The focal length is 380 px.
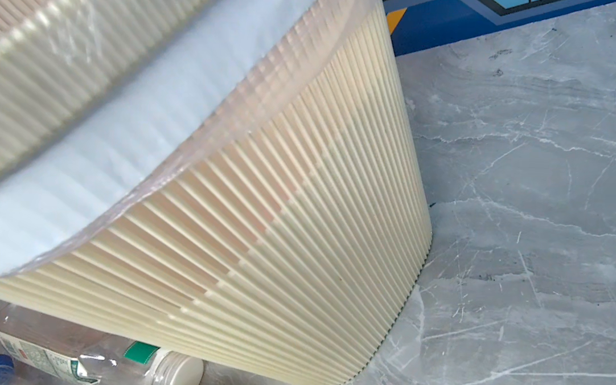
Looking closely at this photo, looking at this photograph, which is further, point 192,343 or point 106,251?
point 192,343

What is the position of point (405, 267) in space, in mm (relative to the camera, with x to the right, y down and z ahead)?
(83, 59, 311)

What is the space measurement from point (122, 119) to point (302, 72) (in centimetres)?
6.5

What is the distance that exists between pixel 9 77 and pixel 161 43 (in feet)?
0.11

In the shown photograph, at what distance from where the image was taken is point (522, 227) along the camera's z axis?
0.32 meters

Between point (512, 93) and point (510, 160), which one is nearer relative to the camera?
point (510, 160)

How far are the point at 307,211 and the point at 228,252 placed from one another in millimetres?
42

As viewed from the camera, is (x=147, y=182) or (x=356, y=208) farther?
(x=356, y=208)

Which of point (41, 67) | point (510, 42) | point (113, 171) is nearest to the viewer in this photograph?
point (41, 67)

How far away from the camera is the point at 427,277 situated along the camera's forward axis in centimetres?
33.6

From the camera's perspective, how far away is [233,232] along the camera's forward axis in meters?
0.16

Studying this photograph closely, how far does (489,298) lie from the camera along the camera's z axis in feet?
0.98

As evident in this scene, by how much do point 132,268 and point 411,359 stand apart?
0.24 metres

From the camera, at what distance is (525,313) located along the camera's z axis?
0.914 ft

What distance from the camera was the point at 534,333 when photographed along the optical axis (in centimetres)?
26.8

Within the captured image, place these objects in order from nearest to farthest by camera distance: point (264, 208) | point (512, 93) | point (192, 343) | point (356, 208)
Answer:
1. point (264, 208)
2. point (192, 343)
3. point (356, 208)
4. point (512, 93)

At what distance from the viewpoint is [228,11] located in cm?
12.9

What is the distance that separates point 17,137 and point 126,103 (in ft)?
0.08

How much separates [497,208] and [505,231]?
24 millimetres

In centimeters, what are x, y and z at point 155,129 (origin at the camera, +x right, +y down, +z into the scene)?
(-4.3, -1.7, 12.6)

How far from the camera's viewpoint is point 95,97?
112 millimetres

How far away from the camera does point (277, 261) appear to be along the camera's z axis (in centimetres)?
18.9

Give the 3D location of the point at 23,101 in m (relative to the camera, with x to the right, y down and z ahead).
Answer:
(-0.062, -0.019, 0.103)
